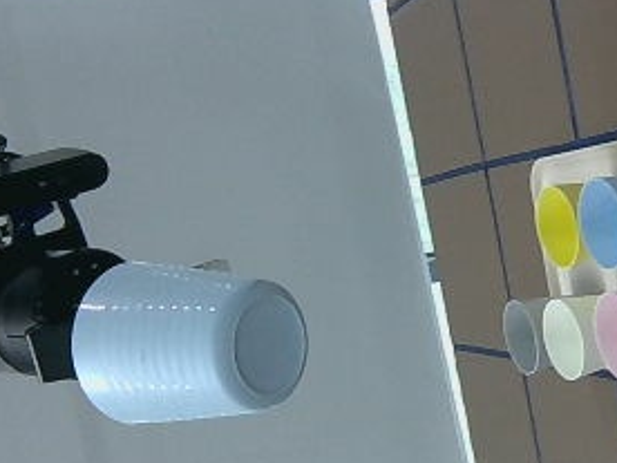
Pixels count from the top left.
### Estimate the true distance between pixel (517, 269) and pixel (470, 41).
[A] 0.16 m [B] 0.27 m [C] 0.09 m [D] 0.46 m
B

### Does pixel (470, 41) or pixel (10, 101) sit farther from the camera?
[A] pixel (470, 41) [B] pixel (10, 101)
B

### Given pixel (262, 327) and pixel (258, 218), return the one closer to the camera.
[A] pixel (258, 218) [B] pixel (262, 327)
B

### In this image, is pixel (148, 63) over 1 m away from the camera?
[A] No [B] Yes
B

